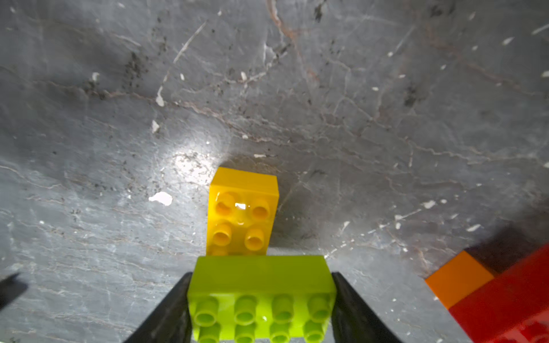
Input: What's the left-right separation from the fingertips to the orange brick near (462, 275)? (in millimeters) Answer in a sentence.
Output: The sideways correction needed to align the end effector with the orange brick near (462, 275) is 124 mm to the right.
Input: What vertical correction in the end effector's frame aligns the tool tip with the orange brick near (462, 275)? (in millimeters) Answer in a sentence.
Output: The up/down move of the end effector in its own frame that lines it up with the orange brick near (462, 275) is 21 mm down.
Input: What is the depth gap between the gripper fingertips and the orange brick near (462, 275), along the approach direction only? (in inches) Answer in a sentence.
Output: Only counting the approach direction, the orange brick near (462, 275) is forward of the fingertip plane by 0.8 in.
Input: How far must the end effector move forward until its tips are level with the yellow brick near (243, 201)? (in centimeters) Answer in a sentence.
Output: The fingertips would come level with the yellow brick near (243, 201) after a forward move of 1.5 cm.
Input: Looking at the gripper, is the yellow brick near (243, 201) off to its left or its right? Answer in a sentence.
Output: Relative to the end effector, the yellow brick near (243, 201) falls on the left.
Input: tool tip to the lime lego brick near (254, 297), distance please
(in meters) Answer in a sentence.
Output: The distance separating the lime lego brick near (254, 297) from the fingertips is 0.012 m.
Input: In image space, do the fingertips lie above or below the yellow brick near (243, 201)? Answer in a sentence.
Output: In the shot, the fingertips are below the yellow brick near (243, 201).
